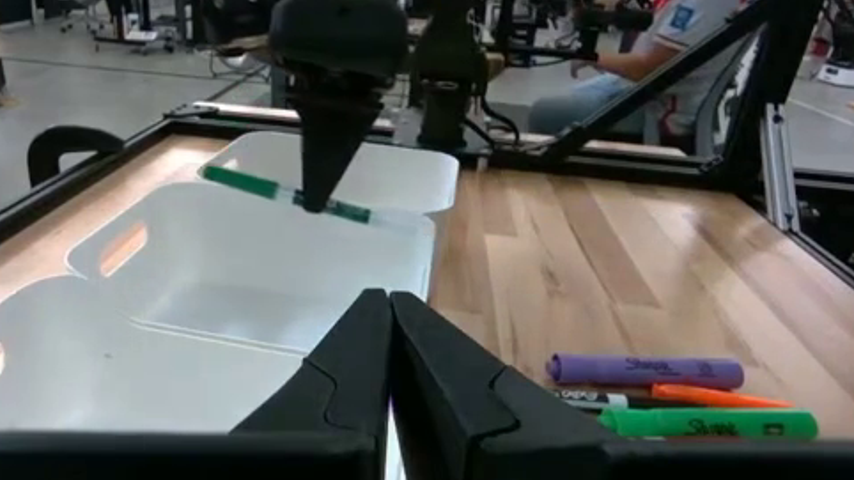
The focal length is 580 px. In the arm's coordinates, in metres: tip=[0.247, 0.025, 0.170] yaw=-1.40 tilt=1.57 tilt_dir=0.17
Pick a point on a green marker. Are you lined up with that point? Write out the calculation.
Green marker: at (663, 422)
Where the gripper would land if lowered straight down: below the image
Offset right in the image: about 0.173 m
Offset up in the image: about 0.160 m
Image right, in the arm's axes = (cos(yaw), sin(yaw)) = (cos(-1.40), sin(-1.40)) = (0.170, -0.985)
Image up, in the arm's axes = (-sin(yaw), cos(yaw)) = (0.985, 0.170)
Move = offset right * image right + offset up * image up = 0.173 * (0.170, -0.985) + 0.160 * (0.985, 0.170) = (0.187, -0.143) m
Target = tip + move = (0.247, 0.025) + (0.187, -0.143) = (0.434, -0.118) m
Distance to move = sqrt(0.187^2 + (-0.143)^2) = 0.235 m
Lined up (within 0.02 m)? 0.235 >= 0.02, so no
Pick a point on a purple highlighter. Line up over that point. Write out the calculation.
Purple highlighter: at (576, 369)
Where the gripper would land if lowered straight down: below the image
Offset right in the image: about 0.141 m
Offset up in the image: about 0.204 m
Image right, in the arm's axes = (cos(yaw), sin(yaw)) = (cos(-1.40), sin(-1.40)) = (0.170, -0.985)
Image up, in the arm's axes = (-sin(yaw), cos(yaw)) = (0.985, 0.170)
Move = offset right * image right + offset up * image up = 0.141 * (0.170, -0.985) + 0.204 * (0.985, 0.170) = (0.225, -0.104) m
Target = tip + move = (0.247, 0.025) + (0.225, -0.104) = (0.472, -0.079) m
Distance to move = sqrt(0.225^2 + (-0.104)^2) = 0.248 m
Already lined up (within 0.02 m)? 0.248 >= 0.02, so no
